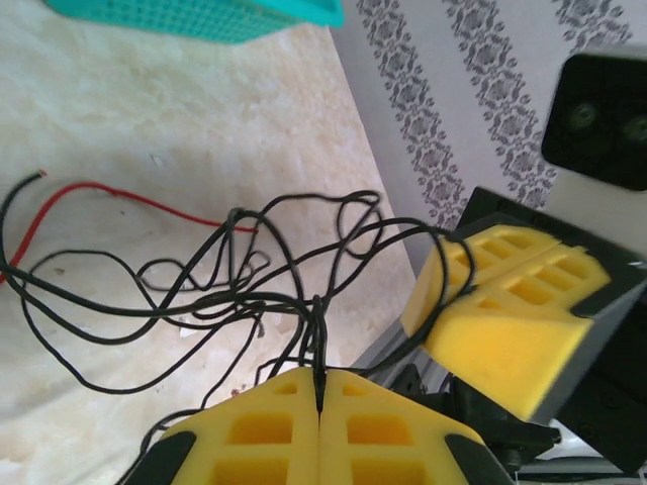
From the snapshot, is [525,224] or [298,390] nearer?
[298,390]

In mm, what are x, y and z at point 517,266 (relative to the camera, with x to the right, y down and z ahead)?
(61, 6, 120)

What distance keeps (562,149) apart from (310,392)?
133 millimetres

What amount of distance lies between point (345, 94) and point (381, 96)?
0.113m

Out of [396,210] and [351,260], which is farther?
[396,210]

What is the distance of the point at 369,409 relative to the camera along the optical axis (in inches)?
2.84

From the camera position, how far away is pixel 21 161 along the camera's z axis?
198 millimetres

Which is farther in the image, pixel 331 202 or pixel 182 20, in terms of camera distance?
pixel 331 202

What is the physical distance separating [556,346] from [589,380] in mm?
61

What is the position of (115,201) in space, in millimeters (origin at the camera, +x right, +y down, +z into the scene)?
(-120, -26, 236)

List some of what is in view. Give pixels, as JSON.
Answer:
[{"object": "red wire", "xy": [122, 193]}]

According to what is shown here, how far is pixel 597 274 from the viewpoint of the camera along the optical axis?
0.119m

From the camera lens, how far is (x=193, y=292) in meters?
0.264

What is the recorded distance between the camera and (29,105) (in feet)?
0.687

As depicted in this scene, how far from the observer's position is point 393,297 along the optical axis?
1.796ft

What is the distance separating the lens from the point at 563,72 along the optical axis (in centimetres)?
13.8

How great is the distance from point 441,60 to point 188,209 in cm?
55.0

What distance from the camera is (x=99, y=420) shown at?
0.632ft
